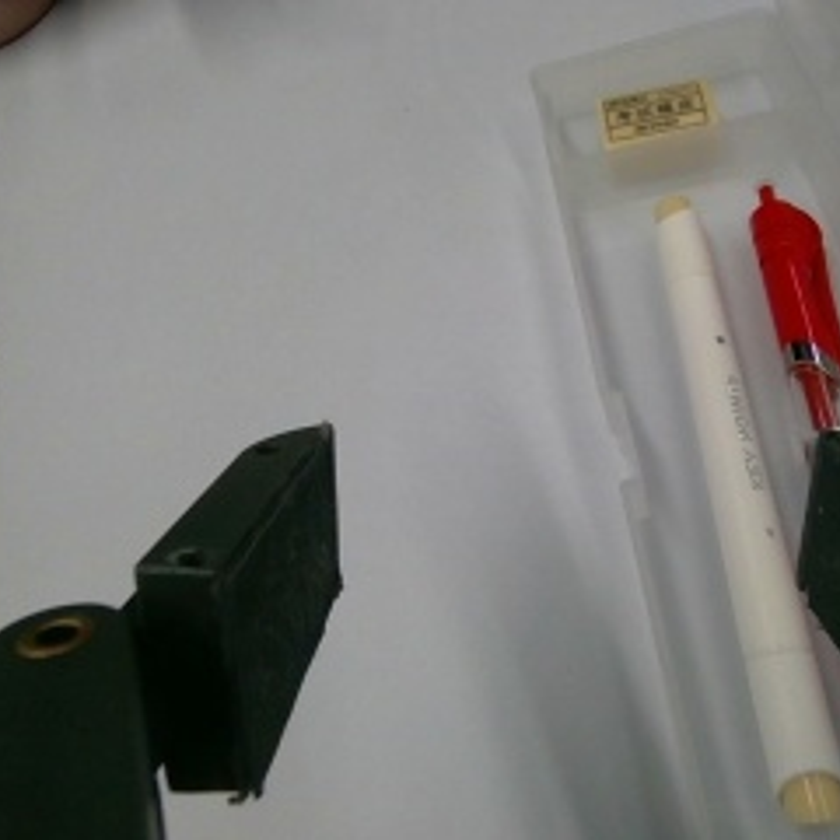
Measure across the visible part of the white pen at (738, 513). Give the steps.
Real size ~ 1.2 cm
Endpoints: (716, 519), (773, 505)
Size in the image = sqrt((773 - 716)**2 + (519 - 505)**2) = 59 px
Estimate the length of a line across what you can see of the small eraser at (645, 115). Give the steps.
Real size ~ 3.0 cm
Endpoints: (604, 124), (711, 103)
Size in the image = sqrt((711 - 604)**2 + (124 - 103)**2) = 109 px
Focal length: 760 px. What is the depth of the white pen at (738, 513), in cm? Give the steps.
Distance = focal length * real size / size in the image = 760 * 1.2 / 59 = 15.5 cm
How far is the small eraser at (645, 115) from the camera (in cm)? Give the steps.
Distance = focal length * real size / size in the image = 760 * 3.0 / 109 = 20.9 cm
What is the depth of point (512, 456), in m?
0.187
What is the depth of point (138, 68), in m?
0.311
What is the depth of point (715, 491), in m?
0.161
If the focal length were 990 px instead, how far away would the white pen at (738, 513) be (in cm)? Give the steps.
Distance = focal length * real size / size in the image = 990 * 1.2 / 59 = 20.1 cm
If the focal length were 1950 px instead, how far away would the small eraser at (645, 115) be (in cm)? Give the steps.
Distance = focal length * real size / size in the image = 1950 * 3.0 / 109 = 53.7 cm
